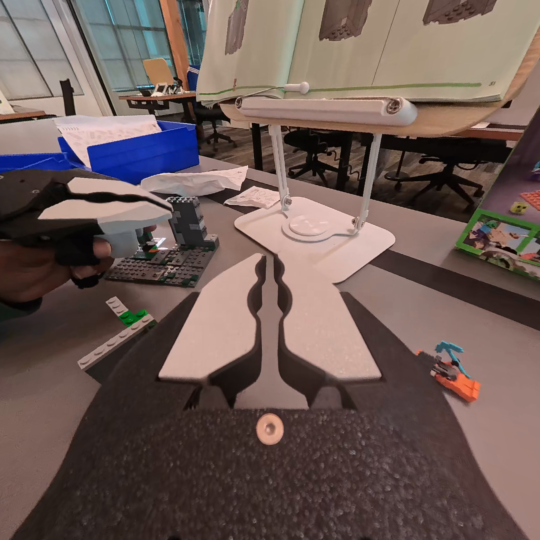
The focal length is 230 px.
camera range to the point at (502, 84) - 16.0 centimeters
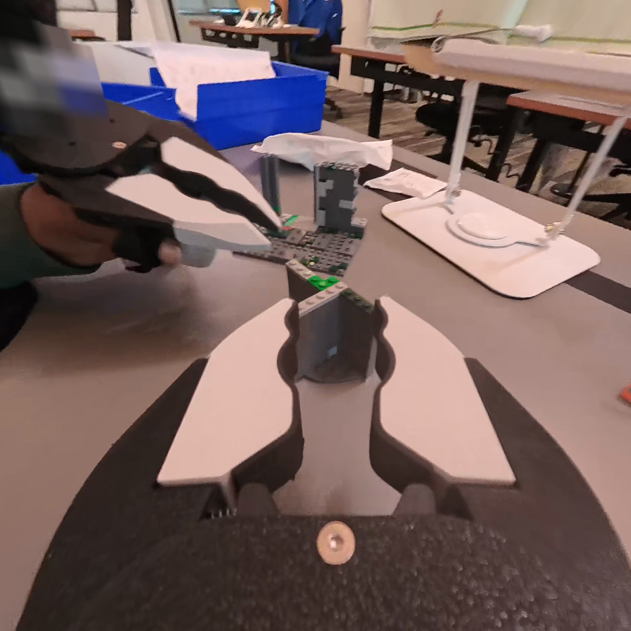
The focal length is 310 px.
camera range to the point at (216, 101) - 55.2 centimeters
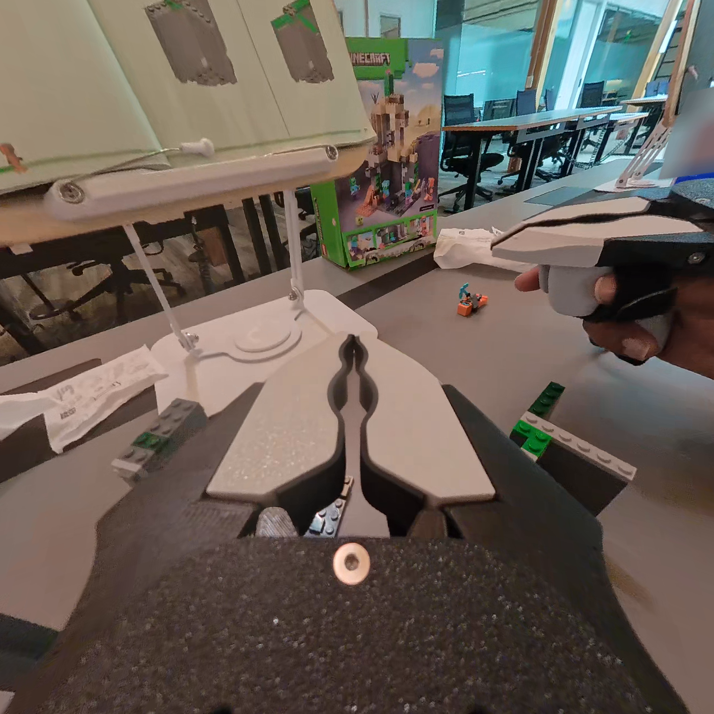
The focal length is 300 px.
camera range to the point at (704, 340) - 18.7 centimeters
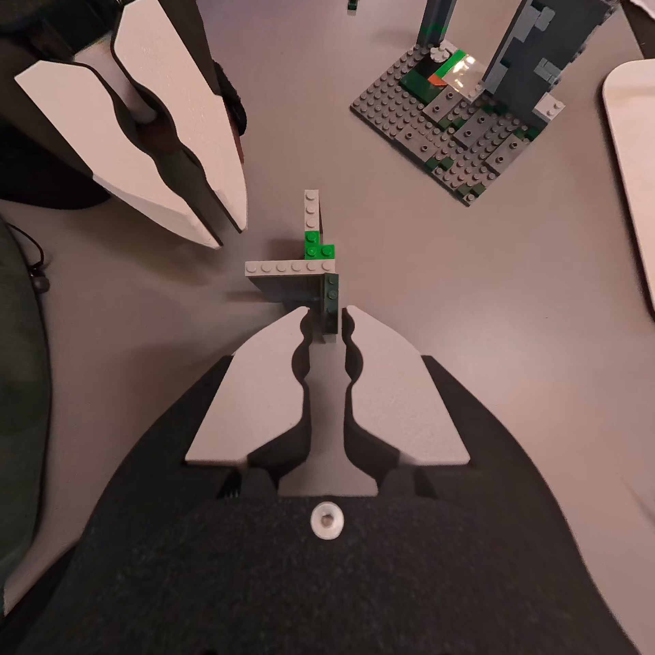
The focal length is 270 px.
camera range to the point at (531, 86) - 19.8 centimeters
